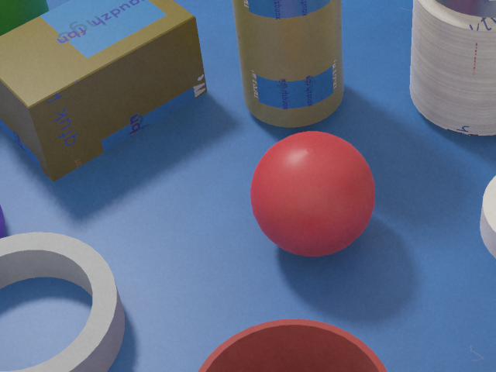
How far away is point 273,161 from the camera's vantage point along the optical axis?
0.524 metres

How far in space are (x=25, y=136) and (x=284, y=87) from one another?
15.7 centimetres

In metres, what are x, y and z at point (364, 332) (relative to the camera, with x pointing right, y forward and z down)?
(0.060, 0.521, 0.075)

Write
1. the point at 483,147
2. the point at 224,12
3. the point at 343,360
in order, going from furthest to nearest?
the point at 224,12
the point at 483,147
the point at 343,360

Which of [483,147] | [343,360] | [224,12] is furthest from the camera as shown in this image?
[224,12]

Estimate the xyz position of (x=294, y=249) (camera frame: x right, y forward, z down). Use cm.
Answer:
(2.4, 53.0, 3.3)

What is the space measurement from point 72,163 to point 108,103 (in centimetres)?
4.3

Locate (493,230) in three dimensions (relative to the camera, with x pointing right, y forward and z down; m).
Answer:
(0.129, 0.535, 0.023)

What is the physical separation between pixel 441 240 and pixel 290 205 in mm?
97

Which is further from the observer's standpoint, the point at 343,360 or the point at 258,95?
the point at 258,95

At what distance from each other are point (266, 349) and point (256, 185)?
117 mm

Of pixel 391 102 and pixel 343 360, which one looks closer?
pixel 343 360

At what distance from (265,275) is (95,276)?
3.59 inches

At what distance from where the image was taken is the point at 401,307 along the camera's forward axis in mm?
530

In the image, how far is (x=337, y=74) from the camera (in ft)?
1.993

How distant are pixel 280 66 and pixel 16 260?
0.184 meters

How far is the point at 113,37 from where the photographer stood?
0.603 metres

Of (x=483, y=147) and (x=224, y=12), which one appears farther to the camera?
(x=224, y=12)

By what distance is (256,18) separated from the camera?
0.563 metres

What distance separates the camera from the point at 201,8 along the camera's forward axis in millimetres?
716

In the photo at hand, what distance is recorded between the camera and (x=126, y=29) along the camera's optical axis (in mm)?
606

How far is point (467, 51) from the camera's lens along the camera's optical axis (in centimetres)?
55.7

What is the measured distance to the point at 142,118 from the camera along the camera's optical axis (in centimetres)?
63.0
